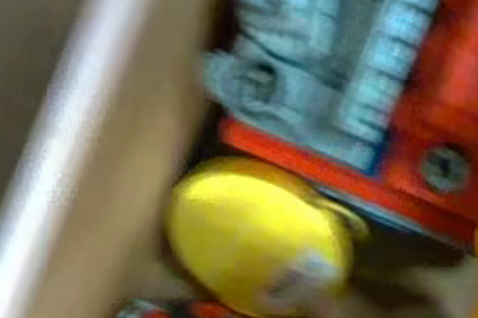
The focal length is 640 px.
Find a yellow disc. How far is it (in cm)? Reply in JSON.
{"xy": [260, 237], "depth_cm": 16.9}
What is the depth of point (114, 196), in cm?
12.6
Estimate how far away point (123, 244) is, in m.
0.15
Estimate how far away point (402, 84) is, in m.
0.13
